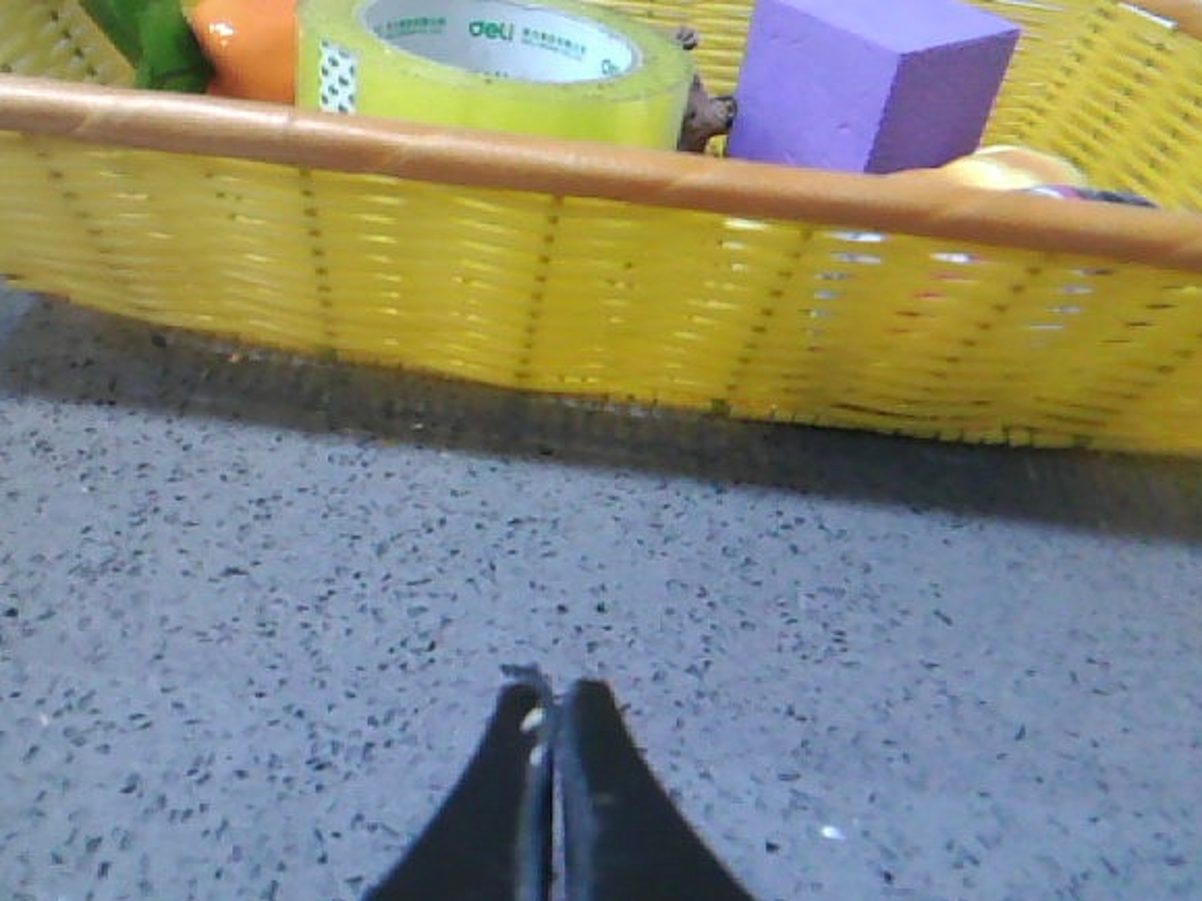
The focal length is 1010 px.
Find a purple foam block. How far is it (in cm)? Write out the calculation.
Location: (850, 84)
Edges: (738, 86), (999, 86)
Size in pixels = 999 - 738 = 261 px
Actual size ≈ 8.4 cm
Depth = focal length · actual size / size in pixels = 1010 · 8.4 / 261 = 32.5 cm
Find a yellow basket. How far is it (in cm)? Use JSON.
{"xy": [532, 264], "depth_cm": 19.3}
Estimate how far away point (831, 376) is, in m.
0.22
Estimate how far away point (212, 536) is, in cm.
19.5
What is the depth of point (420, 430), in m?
0.23
